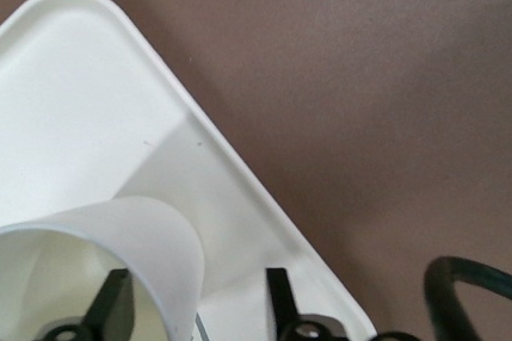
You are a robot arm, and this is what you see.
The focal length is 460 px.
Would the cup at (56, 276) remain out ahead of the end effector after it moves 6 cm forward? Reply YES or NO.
NO

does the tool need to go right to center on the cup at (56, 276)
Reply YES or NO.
NO

